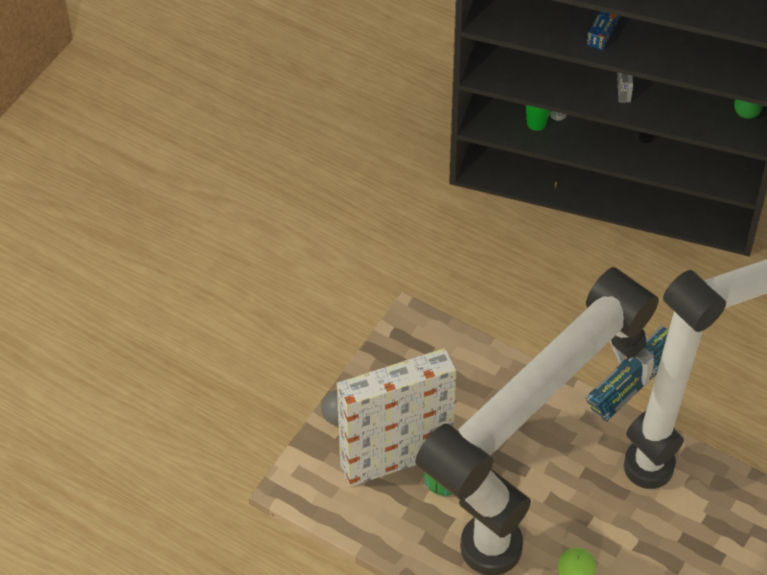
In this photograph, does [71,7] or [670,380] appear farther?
[71,7]

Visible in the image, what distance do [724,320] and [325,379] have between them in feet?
3.239

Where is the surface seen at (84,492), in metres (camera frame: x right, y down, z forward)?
(-0.692, 0.474, 4.806)

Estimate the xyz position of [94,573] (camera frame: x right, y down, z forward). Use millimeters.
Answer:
(-653, 646, 4685)

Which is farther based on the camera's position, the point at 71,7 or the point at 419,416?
the point at 71,7

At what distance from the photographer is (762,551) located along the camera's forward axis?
12.207ft

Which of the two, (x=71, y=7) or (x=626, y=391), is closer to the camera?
(x=626, y=391)

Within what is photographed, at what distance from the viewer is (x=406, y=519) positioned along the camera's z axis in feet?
12.337

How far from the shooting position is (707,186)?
5052 millimetres

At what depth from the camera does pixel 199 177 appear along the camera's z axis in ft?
17.494

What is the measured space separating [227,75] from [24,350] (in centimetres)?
98.6

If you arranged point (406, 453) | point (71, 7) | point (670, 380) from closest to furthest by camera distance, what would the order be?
point (670, 380) → point (406, 453) → point (71, 7)

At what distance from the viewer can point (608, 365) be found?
499.9cm

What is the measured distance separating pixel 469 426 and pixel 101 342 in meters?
1.920

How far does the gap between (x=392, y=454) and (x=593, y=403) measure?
37.5cm

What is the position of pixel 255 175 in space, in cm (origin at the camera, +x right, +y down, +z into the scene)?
(-32.9, -28.7, 533.5)

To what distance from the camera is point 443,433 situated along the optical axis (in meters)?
3.281

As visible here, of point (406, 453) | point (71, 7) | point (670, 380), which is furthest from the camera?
point (71, 7)

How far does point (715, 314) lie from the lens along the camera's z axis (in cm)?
340.4

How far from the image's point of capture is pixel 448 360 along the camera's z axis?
11.869 feet

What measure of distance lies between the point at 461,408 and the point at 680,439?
43.0 cm

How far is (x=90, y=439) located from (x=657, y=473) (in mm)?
1629

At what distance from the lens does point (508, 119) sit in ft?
16.978
